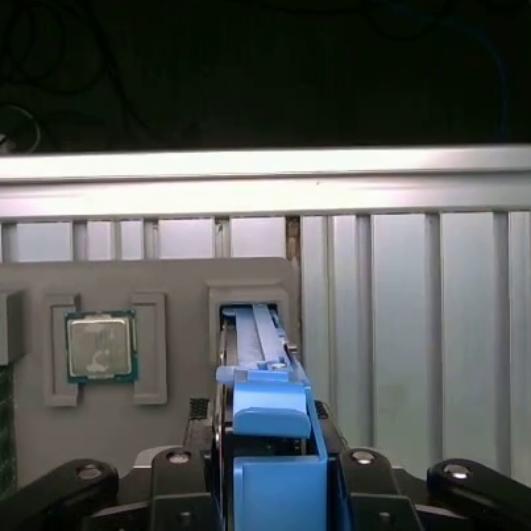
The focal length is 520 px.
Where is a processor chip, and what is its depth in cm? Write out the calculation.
Pixel: (102, 340)
Endpoints: (99, 312), (102, 378)
Span in the image = √((102 − 99)² + (378 − 312)²) = 66 px
Real span ≈ 3.5 cm
Depth = focal length × real span / span in the image = 520 × 3.5 / 66 = 27.6 cm
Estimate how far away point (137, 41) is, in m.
1.129
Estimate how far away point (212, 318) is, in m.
0.270
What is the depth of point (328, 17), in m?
1.143
